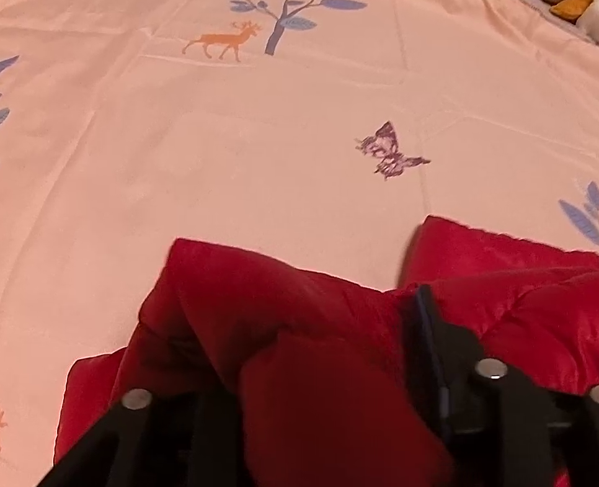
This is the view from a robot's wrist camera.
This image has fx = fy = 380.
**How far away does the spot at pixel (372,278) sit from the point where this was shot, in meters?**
0.216

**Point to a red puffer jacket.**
(561,326)

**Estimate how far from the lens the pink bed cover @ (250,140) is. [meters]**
0.252

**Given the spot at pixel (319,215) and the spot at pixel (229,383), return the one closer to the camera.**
spot at pixel (229,383)

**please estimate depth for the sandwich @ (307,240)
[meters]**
Not in view

